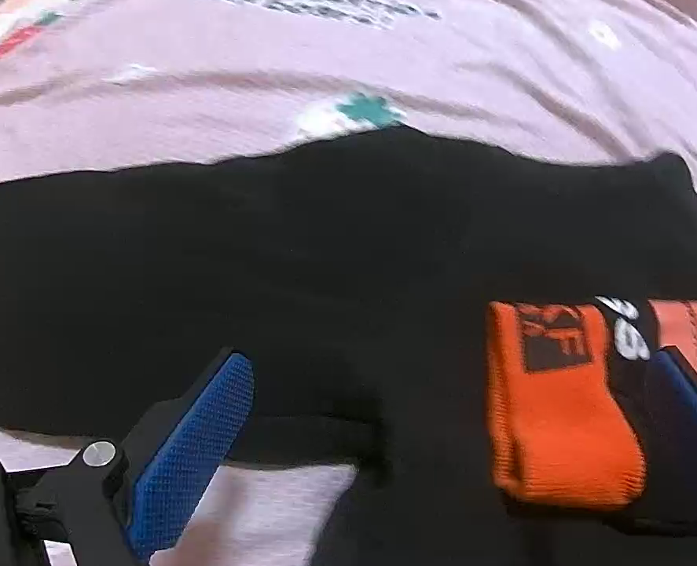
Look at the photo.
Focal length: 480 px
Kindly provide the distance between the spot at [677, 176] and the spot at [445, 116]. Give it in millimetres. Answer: about 148 millimetres
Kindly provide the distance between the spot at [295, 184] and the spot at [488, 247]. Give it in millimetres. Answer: about 90 millimetres
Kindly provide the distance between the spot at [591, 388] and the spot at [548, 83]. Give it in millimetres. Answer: about 220 millimetres
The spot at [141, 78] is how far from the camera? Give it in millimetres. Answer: about 267 millimetres
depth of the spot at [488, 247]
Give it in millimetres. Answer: about 198 millimetres
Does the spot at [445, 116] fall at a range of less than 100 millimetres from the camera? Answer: no
